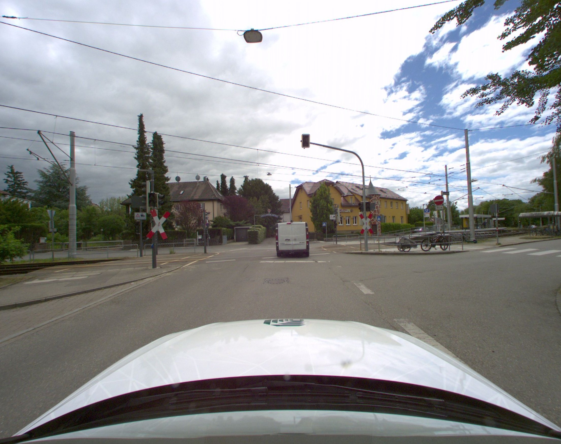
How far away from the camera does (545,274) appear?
746 centimetres

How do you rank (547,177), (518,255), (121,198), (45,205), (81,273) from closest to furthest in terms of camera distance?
1. (81,273)
2. (518,255)
3. (547,177)
4. (45,205)
5. (121,198)

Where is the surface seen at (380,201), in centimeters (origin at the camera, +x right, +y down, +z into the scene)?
(1950, -392, 4796)

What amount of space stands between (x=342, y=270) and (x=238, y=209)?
34639mm

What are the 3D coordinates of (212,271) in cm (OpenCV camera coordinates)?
(-261, 187, 935)

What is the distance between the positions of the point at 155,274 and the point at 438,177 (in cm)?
2465

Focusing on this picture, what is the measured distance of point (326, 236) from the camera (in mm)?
37936

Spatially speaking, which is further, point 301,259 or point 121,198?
point 121,198

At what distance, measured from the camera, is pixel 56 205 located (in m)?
41.6

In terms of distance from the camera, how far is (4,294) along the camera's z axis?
21.7 ft

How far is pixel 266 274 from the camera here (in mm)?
8233

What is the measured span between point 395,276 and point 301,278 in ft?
9.76

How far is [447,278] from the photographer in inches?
283

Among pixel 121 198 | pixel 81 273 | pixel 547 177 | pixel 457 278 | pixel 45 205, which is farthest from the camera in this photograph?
pixel 121 198

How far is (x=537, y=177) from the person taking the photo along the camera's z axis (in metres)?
38.5

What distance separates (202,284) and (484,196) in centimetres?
4512

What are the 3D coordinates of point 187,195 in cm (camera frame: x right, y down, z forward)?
(-1698, -472, 4484)

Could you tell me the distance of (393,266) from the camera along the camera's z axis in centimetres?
964

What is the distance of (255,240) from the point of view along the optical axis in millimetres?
34320

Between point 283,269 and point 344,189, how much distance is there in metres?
42.0

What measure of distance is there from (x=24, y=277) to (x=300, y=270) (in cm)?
984

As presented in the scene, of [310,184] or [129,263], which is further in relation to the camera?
[310,184]

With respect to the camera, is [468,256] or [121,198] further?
[121,198]
